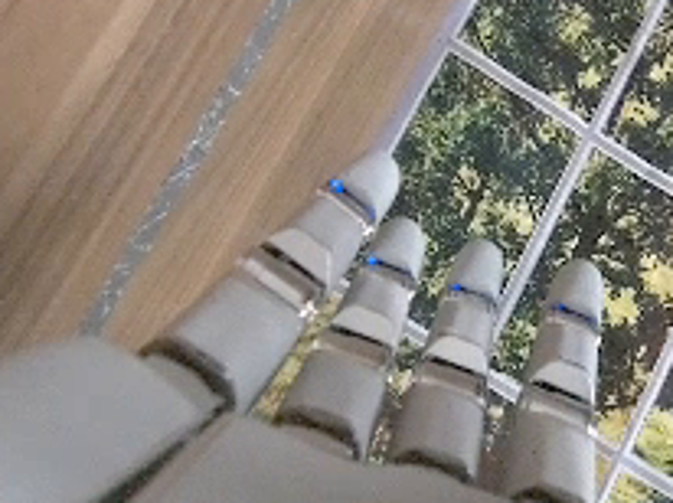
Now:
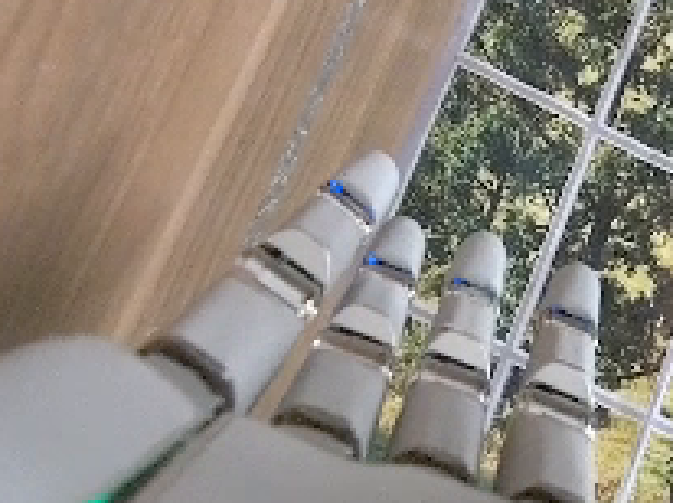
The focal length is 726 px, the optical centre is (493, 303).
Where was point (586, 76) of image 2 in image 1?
[586, 79]
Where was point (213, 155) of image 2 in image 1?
[89, 96]
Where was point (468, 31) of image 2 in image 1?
[464, 14]
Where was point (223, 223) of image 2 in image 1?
[112, 185]
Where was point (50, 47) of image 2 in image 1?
out of view
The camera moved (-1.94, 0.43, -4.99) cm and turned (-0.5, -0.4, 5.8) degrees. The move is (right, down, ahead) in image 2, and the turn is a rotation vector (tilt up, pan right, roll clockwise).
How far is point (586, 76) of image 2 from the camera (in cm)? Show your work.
Same point in image 1: (586, 79)
Lens distortion: small, but non-square pixels can throw off triangulation
Depth ≈ 63.1 cm
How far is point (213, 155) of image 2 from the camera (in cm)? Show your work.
Same point in image 1: (89, 96)
Lens distortion: small, but non-square pixels can throw off triangulation
Depth ≈ 25.6 cm
